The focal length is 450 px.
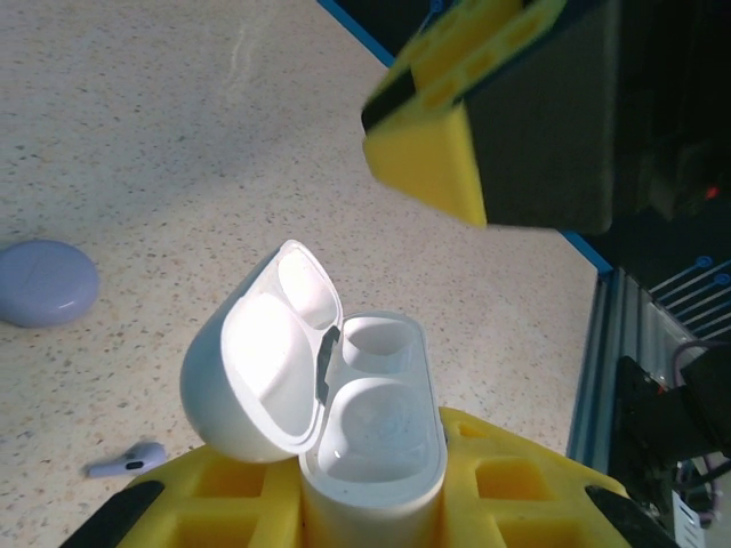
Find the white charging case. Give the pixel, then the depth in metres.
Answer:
[370, 440], 0.068 metres

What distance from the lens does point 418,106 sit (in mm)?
117

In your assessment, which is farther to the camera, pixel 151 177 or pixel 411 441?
pixel 151 177

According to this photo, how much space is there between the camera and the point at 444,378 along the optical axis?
362 millimetres

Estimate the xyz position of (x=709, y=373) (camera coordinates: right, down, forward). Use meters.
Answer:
(0.299, 0.087, 0.382)

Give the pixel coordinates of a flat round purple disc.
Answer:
(43, 282)

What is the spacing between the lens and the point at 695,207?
0.119m

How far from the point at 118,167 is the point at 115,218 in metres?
0.047

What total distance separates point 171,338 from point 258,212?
0.429 ft

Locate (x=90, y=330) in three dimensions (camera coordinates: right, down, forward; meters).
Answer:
(-0.151, 0.031, 0.241)

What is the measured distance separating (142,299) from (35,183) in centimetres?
10.0

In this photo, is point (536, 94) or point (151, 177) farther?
point (151, 177)

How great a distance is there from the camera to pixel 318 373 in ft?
0.249

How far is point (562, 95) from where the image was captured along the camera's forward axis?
9.8 cm

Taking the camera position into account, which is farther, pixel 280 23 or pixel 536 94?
pixel 280 23

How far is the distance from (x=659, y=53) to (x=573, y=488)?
0.094 m

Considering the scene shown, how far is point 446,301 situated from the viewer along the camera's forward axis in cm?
41.7

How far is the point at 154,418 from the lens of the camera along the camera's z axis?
0.234m

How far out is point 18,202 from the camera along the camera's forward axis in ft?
0.852
